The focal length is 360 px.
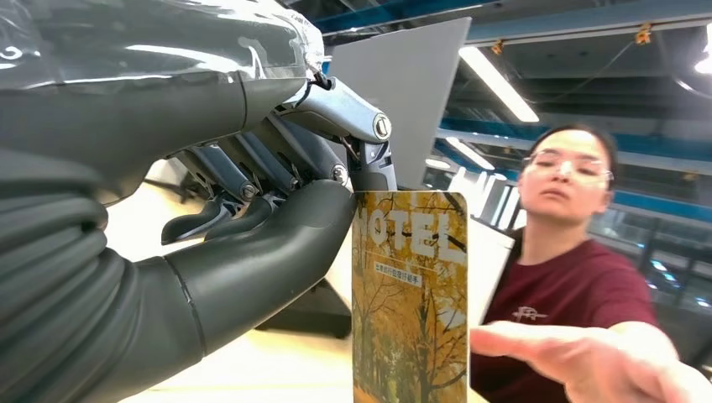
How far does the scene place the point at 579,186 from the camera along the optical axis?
0.662 meters

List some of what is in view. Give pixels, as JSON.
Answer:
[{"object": "room key", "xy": [410, 297]}]
